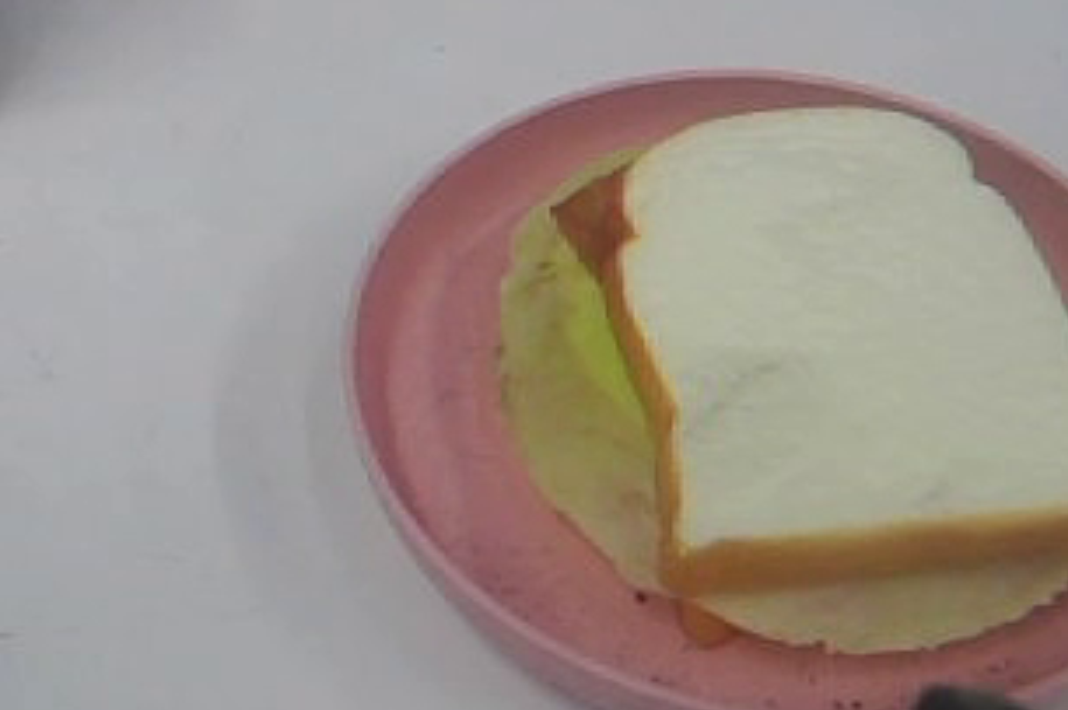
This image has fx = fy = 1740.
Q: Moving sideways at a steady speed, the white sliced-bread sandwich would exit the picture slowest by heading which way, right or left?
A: left
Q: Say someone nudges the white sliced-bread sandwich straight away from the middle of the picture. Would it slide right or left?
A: right
